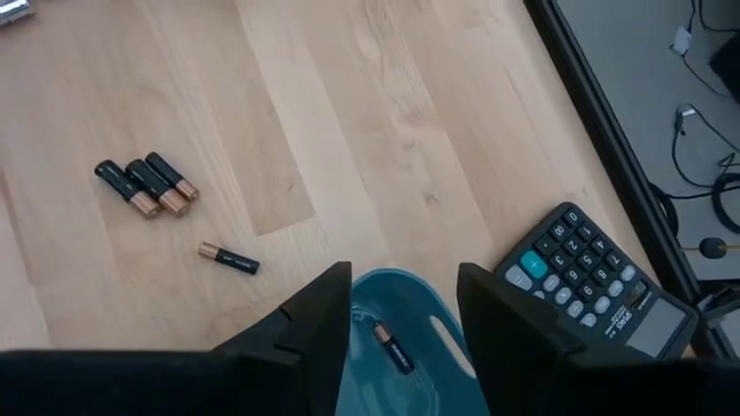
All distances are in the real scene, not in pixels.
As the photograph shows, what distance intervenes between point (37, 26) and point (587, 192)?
49.3cm

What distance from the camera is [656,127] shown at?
1624 millimetres

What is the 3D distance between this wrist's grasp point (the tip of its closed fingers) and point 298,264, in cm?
19.1

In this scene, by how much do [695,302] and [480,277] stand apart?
387 mm

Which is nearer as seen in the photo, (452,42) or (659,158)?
(452,42)

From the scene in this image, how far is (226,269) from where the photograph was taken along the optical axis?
272 millimetres

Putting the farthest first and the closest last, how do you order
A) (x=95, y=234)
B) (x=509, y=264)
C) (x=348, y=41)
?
(x=348, y=41)
(x=509, y=264)
(x=95, y=234)

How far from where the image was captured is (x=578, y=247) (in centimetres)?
33.2

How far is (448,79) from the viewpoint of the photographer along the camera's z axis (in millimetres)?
363

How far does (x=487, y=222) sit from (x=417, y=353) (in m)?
0.132

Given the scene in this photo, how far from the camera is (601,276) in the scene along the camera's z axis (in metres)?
0.324

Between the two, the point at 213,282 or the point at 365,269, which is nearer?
the point at 213,282

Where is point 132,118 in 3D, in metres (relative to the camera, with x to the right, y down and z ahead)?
(-0.180, -0.069, 0.279)

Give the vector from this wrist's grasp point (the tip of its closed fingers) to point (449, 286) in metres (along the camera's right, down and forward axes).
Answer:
(0.054, 0.045, 0.205)

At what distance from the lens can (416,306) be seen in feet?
0.808

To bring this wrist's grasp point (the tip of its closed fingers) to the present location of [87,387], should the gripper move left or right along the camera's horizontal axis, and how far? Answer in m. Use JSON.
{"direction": "left", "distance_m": 0.038}

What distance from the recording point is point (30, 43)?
0.272 meters

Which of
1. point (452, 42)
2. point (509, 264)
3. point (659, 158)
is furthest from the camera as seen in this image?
point (659, 158)

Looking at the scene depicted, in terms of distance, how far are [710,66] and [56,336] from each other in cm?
252.7

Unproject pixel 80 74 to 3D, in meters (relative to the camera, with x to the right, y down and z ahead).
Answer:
(-0.218, -0.102, 0.276)

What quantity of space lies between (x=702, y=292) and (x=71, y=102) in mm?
566

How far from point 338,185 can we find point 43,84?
0.226 m

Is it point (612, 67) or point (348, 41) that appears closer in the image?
point (348, 41)

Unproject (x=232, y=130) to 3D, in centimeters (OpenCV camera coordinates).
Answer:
(-11.1, -6.4, 29.7)

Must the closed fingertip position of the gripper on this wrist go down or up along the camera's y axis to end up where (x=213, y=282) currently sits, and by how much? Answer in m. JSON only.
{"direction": "down", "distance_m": 0.033}

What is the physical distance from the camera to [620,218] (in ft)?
1.246

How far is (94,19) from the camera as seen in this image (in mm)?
288
